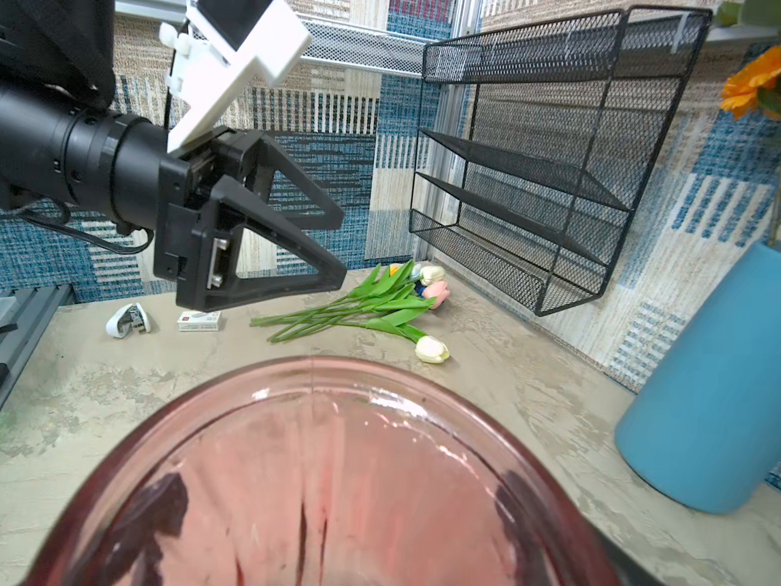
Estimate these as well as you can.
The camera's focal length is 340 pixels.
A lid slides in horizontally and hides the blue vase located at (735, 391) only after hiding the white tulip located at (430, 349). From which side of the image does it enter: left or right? left
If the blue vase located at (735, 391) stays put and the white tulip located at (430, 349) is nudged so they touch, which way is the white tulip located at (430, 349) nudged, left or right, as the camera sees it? right
